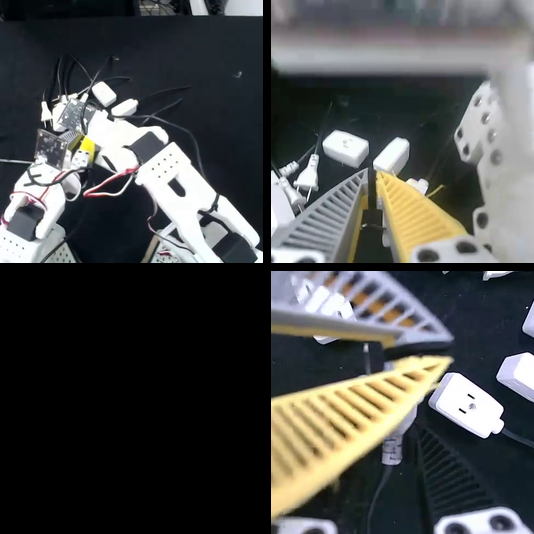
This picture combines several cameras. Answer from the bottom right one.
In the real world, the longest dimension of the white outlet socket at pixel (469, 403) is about 5.6 cm.
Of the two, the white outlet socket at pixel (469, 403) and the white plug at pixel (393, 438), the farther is the white outlet socket.
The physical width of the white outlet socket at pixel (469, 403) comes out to 2.9 cm.
